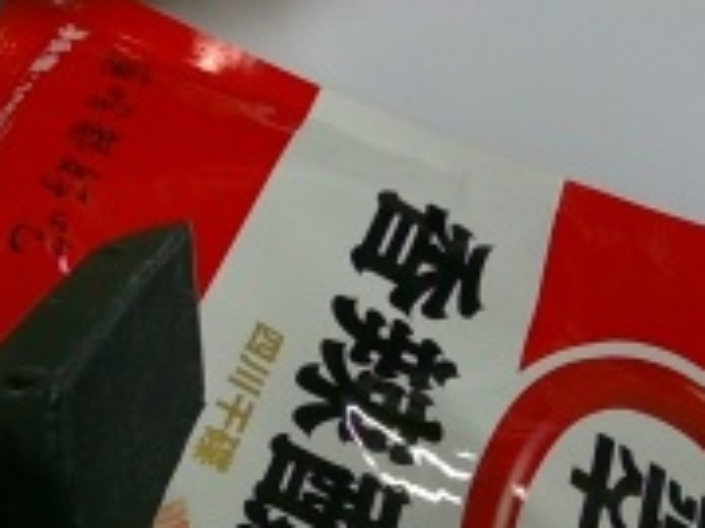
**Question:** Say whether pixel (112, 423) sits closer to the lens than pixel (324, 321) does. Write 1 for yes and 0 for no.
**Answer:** 1

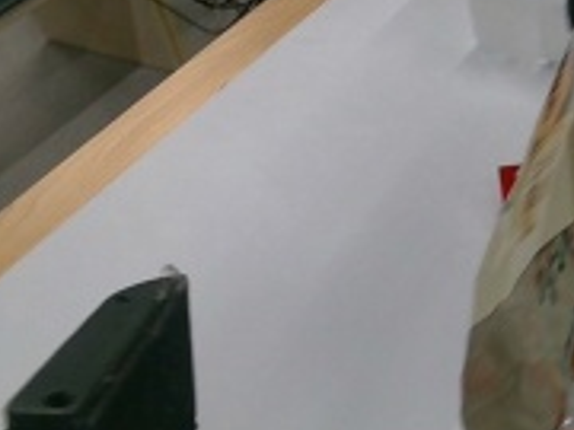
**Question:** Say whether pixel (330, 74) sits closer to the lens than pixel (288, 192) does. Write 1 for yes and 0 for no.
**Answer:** 0

